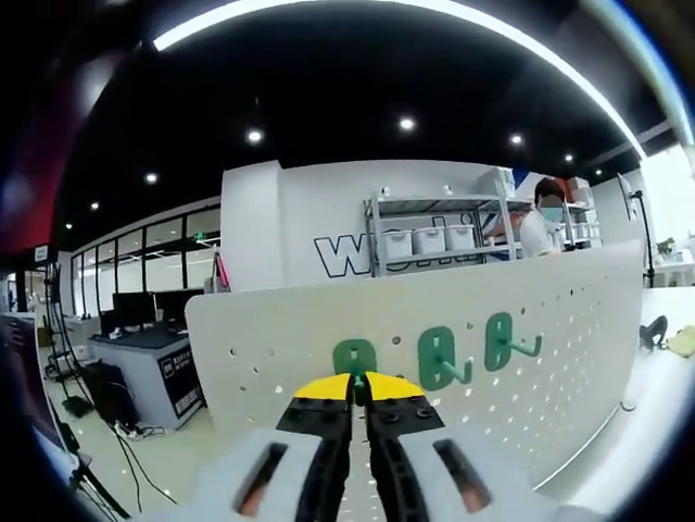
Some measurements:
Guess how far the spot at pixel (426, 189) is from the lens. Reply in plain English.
From the viewpoint of this photo, the spot at pixel (426, 189) is 2.758 m away.
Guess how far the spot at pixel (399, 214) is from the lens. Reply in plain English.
From the viewpoint of this photo, the spot at pixel (399, 214) is 2.550 m away.
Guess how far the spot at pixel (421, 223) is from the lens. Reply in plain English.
From the viewpoint of this photo, the spot at pixel (421, 223) is 2.681 m away.
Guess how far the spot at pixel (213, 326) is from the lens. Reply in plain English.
From the viewpoint of this photo, the spot at pixel (213, 326) is 0.127 m away.
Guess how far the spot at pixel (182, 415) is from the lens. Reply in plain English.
From the viewpoint of this photo, the spot at pixel (182, 415) is 1.230 m away.
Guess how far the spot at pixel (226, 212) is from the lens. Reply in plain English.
From the viewpoint of this photo, the spot at pixel (226, 212) is 2.276 m away.
